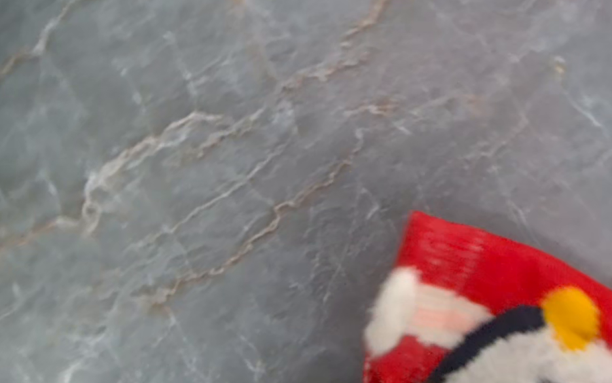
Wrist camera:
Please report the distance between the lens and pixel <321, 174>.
around 4 in
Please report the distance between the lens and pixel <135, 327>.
around 5 in
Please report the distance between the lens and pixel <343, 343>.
around 4 in
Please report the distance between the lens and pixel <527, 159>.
around 4 in
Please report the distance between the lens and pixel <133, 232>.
around 5 in
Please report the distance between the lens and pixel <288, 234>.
around 4 in
